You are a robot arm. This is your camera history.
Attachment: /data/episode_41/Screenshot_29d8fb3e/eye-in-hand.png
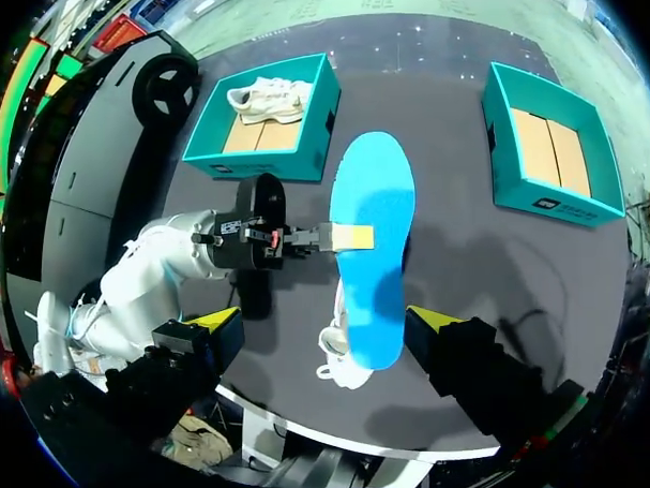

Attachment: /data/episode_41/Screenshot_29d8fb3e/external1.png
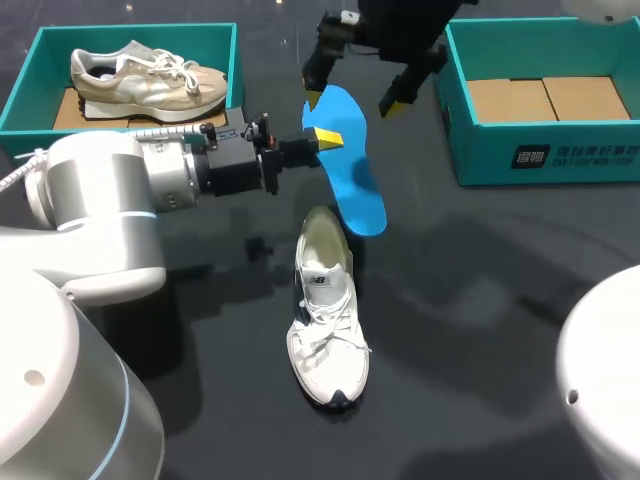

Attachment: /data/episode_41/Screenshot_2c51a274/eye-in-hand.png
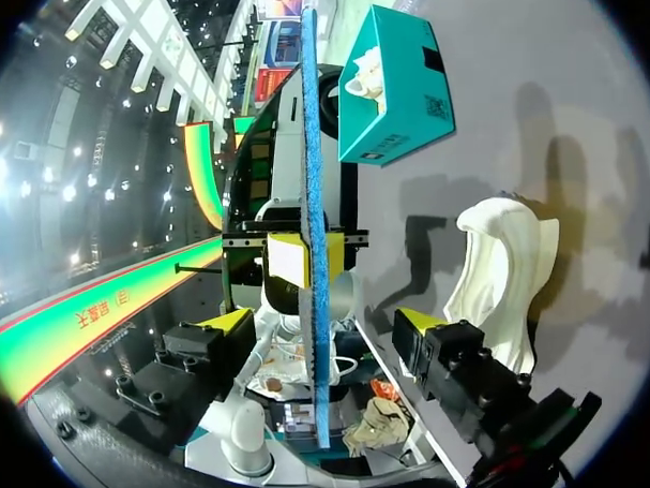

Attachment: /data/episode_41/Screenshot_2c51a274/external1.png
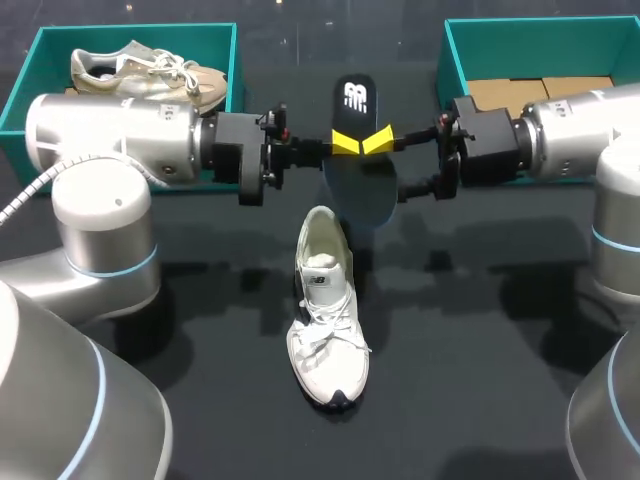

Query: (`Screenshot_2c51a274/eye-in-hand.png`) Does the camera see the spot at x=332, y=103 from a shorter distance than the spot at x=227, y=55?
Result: yes
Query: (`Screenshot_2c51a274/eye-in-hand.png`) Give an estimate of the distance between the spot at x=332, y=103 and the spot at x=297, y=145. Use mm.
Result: 748mm
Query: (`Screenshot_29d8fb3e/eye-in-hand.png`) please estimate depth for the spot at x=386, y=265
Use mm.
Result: 211mm
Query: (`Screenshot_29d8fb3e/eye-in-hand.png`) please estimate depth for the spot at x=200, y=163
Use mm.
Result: 508mm
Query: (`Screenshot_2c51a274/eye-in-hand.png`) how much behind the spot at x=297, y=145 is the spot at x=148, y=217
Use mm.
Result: 2421mm
